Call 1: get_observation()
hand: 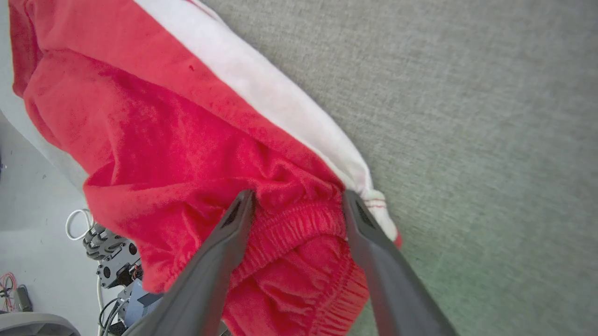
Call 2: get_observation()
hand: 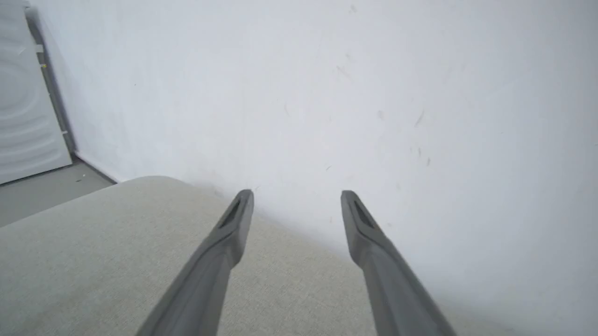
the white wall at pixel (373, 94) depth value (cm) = 38.9
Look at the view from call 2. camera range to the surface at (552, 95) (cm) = 28.1
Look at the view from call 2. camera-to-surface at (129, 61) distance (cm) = 71.4
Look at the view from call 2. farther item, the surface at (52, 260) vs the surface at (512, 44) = surface at (52, 260)
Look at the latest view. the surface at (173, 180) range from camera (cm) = 63.6
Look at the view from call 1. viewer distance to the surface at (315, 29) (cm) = 10.1
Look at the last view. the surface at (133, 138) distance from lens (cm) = 89.0
